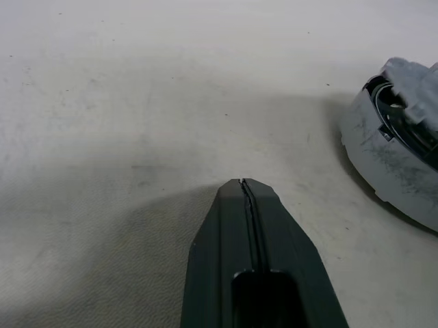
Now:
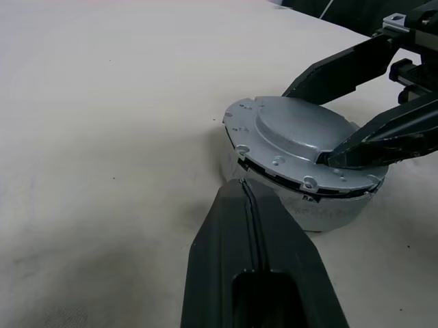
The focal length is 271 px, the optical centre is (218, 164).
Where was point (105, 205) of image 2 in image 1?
[217, 143]
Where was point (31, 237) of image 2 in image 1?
[144, 153]
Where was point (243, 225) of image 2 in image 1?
on the gripper
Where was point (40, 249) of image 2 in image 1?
[153, 167]
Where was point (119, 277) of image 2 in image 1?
hidden
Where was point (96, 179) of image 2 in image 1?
[208, 114]
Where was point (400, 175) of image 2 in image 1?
out of view
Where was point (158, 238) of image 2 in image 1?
hidden
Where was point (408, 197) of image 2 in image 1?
out of view
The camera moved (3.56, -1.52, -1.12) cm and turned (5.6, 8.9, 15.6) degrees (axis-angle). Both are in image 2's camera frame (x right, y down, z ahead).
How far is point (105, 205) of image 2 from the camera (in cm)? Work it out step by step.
In image 1: (217, 143)
Lens distortion: small
Without the rotation = (217, 143) rotated by (-5.6, -8.9, -15.6) degrees = (173, 176)
Shift in x = 173 - 105 = 68 px
Pixels from centre = 173 - 218 = -45 px
Depth = (focal length × move right - pixels from centre × move ahead) / shift = (271 × 3.56 - (-45) × (-1.12)) / 68 = (964.76 - 50.4) / 68 = 914.36 / 68 = 13.4 cm
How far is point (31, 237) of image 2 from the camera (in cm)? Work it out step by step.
In image 1: (144, 153)
Lens distortion: small
Without the rotation = (144, 153) rotated by (-5.6, -8.9, -15.6) degrees = (100, 207)
Shift in x = 100 - 31 = 69 px
Pixels from centre = 100 - 218 = -118 px
Depth = (focal length × move right - pixels from centre × move ahead) / shift = (271 × 3.56 - (-118) × (-1.12)) / 69 = (964.76 - 132.16) / 69 = 832.6 / 69 = 12.1 cm
